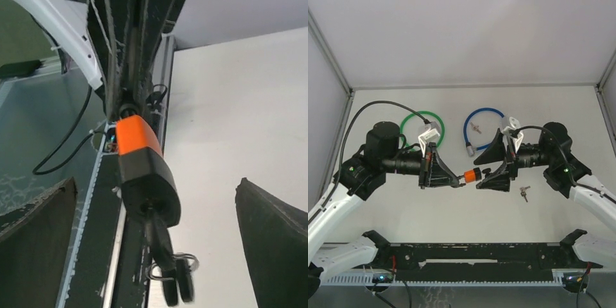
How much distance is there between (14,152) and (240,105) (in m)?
0.489

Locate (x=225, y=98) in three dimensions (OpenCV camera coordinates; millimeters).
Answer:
(138, -108, 585)

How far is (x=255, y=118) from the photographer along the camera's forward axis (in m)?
0.532

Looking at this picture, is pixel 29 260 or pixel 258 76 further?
pixel 258 76

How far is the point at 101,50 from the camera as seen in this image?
0.195 meters

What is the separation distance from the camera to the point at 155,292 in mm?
408

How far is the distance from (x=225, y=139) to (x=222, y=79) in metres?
0.160

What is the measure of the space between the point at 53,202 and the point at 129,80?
0.263ft

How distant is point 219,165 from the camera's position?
1.629 feet

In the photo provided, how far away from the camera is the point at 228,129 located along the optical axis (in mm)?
537

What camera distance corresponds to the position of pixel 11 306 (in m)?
0.084

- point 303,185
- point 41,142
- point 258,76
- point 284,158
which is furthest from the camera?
point 41,142

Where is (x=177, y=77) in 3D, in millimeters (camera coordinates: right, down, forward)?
(51, -169, 666)

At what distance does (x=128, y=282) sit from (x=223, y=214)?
6.53 inches

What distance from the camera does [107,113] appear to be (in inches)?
6.91

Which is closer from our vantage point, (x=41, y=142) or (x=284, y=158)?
(x=284, y=158)

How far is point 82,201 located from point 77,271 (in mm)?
123

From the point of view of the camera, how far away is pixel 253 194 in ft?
0.406

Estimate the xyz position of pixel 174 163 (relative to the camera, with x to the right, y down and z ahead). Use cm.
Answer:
(3.5, 1.6, 52.8)

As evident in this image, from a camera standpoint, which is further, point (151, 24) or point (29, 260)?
point (151, 24)

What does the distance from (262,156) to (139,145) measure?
39.6 centimetres

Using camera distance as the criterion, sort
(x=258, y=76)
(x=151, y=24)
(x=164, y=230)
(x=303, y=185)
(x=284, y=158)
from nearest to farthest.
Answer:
(x=164, y=230) < (x=151, y=24) < (x=303, y=185) < (x=284, y=158) < (x=258, y=76)

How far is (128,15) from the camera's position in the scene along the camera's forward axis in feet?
0.507
